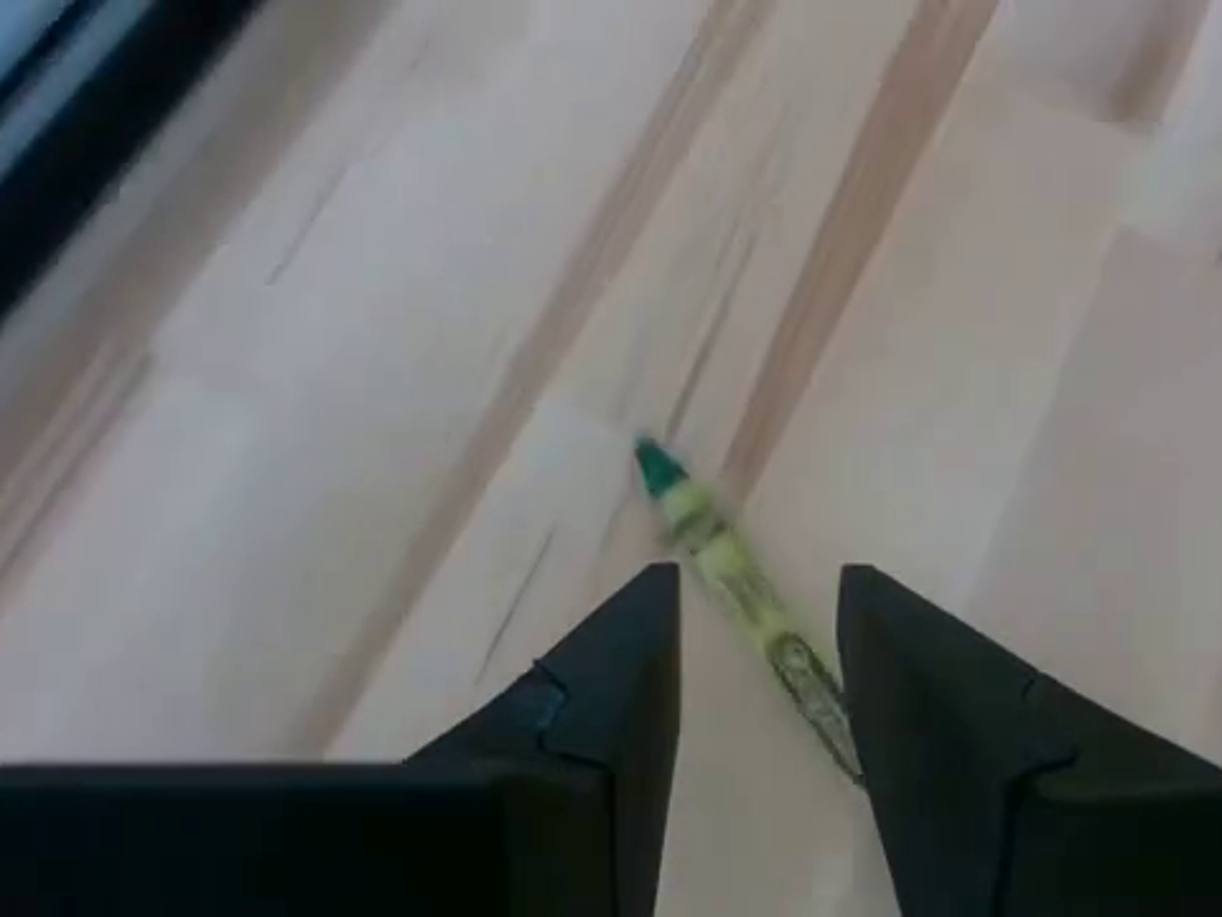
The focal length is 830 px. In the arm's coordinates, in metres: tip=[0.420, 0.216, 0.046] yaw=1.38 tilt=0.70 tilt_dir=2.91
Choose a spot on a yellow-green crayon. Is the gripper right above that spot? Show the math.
Yellow-green crayon: pixel (731, 576)
Where the gripper would land: (750, 644)
Offset right in the picture: about -0.002 m
Offset up in the picture: about 0.012 m
Picture right, in the arm's axes = (cos(yaw), sin(yaw)) = (cos(1.38), sin(1.38)) = (0.190, 0.982)
Picture up, in the arm's axes = (-sin(yaw), cos(yaw)) = (-0.982, 0.190)
Move = offset right * picture right + offset up * picture up = -0.002 * (0.190, 0.982) + 0.012 * (-0.982, 0.190) = (-0.012, 0.000) m
Goal = tip + move = (0.420, 0.216) + (-0.012, 0.000) = (0.408, 0.216) m
Length of the move = sqrt((-0.012)^2 + 0.000^2) = 0.012 m
Lined up (within 0.02 m)? 0.012 < 0.02, so yes
